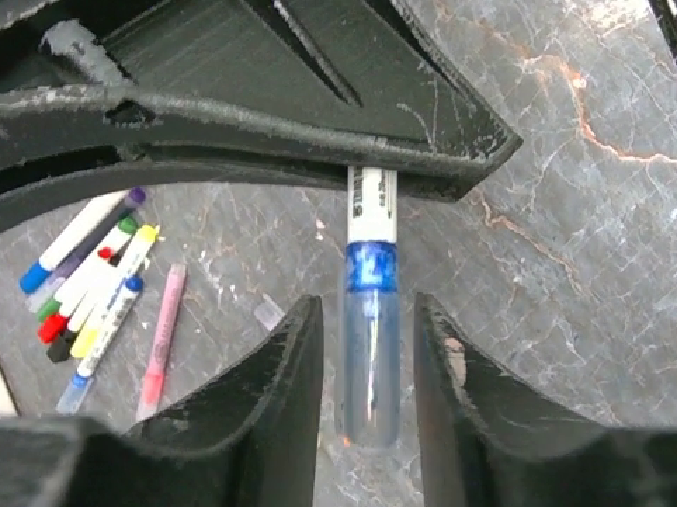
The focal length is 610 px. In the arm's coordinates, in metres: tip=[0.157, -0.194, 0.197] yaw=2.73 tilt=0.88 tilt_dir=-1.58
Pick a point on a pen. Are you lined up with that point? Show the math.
Pen: at (368, 363)
Going straight down, the gripper lands at: (527, 236)
Gap right in the picture ≈ 0.009 m (as if seen from straight overhead; perspective puts the point's pixel left of the landing spot)
Gap up in the picture ≈ -0.007 m
Picture right, in the arm's axes = (cos(yaw), sin(yaw)) = (cos(2.73), sin(2.73)) = (-0.916, 0.400)
Picture up, in the arm's axes = (-sin(yaw), cos(yaw)) = (-0.400, -0.916)
Move = gap right · picture right + gap up · picture up = 0.009 · (-0.916, 0.400) + (-0.007) · (-0.400, -0.916) = (-0.005, 0.010) m
New position = tip + move = (0.157, -0.194) + (-0.005, 0.010) = (0.152, -0.184) m
Distance to move = √((-0.005)² + 0.010²) = 0.011 m
Lined up (within 0.02 m)? 0.011 < 0.02, so yes
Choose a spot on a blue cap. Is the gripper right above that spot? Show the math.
Blue cap: at (33, 278)
Going straight down, the gripper lands at: (527, 236)
Gap right in the picture ≈ -0.368 m
Gap up in the picture ≈ -0.043 m
Picture right, in the arm's axes = (cos(yaw), sin(yaw)) = (cos(2.73), sin(2.73)) = (-0.916, 0.400)
Picture up, in the arm's axes = (-sin(yaw), cos(yaw)) = (-0.400, -0.916)
Move = gap right · picture right + gap up · picture up = -0.368 · (-0.916, 0.400) + (-0.043) · (-0.400, -0.916) = (0.354, -0.108) m
New position = tip + move = (0.157, -0.194) + (0.354, -0.108) = (0.511, -0.302) m
Distance to move = √(0.354² + (-0.108)²) = 0.370 m
Lined up (within 0.02 m)? 0.370 ≥ 0.02, so no
